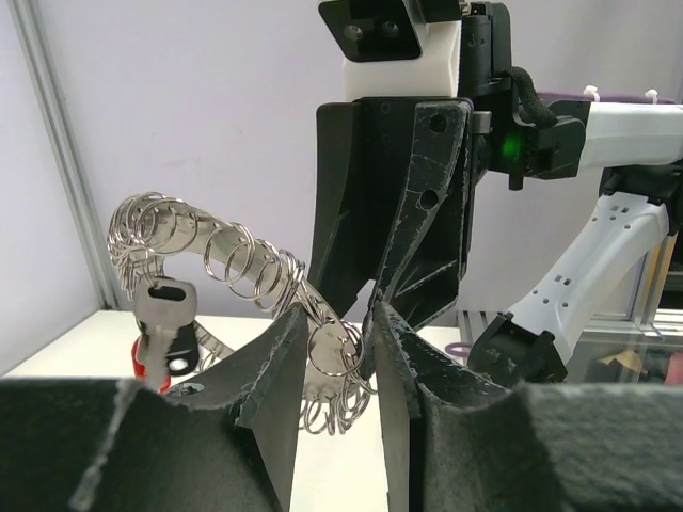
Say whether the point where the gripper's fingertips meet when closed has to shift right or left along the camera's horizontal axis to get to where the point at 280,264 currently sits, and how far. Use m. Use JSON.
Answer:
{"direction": "left", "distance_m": 0.022}

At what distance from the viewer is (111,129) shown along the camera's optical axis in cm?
74.8

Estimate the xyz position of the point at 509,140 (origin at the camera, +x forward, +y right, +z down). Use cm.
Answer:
(28.6, 11.5, -8.3)

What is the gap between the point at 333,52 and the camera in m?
0.624

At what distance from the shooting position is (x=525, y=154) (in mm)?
283

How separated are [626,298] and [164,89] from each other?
2.785 ft

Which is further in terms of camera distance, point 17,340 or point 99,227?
point 99,227

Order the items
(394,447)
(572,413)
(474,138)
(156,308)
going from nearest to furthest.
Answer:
(572,413)
(394,447)
(156,308)
(474,138)

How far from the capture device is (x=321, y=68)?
63.7cm

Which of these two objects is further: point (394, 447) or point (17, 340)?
point (17, 340)

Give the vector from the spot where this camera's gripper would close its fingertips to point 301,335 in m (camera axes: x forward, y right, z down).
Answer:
(-0.029, -0.012, 0.004)

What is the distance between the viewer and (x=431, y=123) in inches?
7.09

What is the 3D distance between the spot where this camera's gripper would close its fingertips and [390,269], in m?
0.038

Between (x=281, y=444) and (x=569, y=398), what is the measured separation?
6.6 cm

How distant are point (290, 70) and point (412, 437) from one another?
67.2 cm

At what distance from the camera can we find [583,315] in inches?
16.38

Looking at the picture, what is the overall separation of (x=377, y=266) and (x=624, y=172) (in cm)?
37.4

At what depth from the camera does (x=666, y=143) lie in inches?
15.43

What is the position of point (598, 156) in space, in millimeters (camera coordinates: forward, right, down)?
(344, 213, -86)

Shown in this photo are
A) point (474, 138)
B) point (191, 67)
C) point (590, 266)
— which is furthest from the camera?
point (191, 67)

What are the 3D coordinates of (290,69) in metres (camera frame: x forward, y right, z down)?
(0.645, -0.079, -0.295)

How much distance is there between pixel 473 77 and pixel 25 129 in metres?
0.777

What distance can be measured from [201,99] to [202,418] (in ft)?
2.428

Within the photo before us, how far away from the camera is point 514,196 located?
0.668 metres

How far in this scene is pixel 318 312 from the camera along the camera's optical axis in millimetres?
156

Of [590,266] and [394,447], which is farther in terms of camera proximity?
[590,266]

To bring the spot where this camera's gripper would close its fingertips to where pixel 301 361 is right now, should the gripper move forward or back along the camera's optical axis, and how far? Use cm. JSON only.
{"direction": "back", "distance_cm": 2.8}
